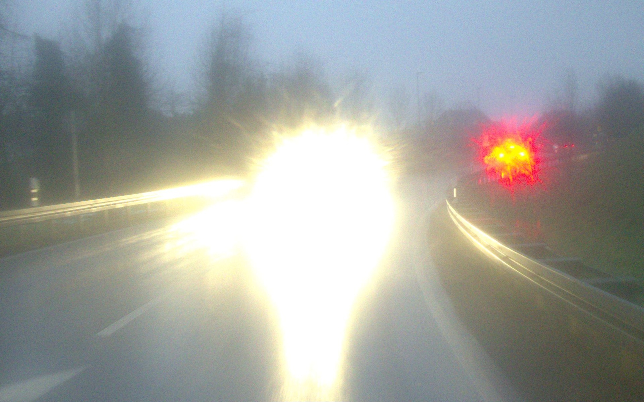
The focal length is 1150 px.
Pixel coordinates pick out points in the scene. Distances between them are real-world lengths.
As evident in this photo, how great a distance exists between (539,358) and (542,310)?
12.6 ft

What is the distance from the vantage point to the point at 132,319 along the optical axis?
11678mm

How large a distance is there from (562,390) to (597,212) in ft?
67.6

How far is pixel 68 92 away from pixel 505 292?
58958 millimetres

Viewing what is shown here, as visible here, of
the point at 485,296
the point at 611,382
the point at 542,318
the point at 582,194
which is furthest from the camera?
the point at 582,194

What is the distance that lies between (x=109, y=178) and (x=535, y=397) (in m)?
59.8

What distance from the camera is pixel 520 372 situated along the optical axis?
30.8 ft

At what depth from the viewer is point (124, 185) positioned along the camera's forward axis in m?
66.7

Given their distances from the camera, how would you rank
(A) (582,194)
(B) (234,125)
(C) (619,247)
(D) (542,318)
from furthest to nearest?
(B) (234,125)
(A) (582,194)
(C) (619,247)
(D) (542,318)

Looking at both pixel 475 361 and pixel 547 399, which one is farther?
pixel 475 361

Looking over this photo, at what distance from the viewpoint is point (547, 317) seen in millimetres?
12364

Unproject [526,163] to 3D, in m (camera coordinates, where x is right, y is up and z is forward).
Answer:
(14.09, 2.23, 78.25)

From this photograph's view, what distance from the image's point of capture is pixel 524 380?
892 centimetres

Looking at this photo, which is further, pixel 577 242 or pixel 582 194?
pixel 582 194

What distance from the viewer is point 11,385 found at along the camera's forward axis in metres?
7.87

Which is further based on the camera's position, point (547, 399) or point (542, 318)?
point (542, 318)

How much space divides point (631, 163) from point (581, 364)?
24.8 m

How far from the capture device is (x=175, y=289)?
14091 mm

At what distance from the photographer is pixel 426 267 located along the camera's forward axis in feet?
62.5

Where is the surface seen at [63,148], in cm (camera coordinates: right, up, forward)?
(-1600, 302, 7182)

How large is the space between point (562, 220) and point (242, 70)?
80.9ft

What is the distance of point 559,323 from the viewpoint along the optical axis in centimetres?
1223

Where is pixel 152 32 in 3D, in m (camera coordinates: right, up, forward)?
(-5.58, 5.45, 38.26)
